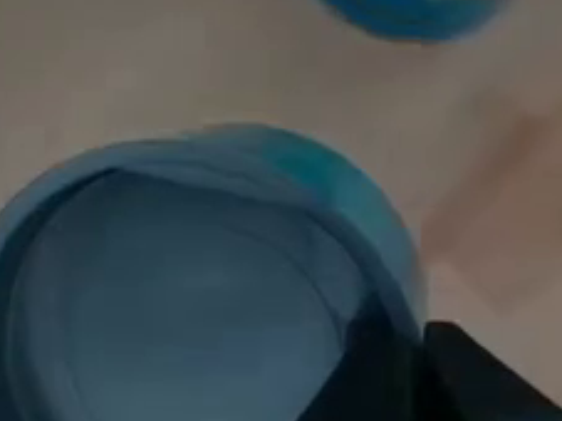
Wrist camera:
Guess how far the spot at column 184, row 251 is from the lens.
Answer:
12.3 centimetres.
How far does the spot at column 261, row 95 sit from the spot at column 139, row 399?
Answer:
23.2 centimetres.
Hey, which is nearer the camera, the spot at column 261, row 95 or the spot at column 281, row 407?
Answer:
The spot at column 281, row 407.
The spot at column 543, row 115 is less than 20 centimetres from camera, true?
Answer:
Nope.
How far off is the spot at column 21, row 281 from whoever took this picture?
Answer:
12.6 centimetres.
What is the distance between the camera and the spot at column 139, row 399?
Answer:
12.8 centimetres.
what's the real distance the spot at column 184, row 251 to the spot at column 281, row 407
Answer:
2.8 centimetres.
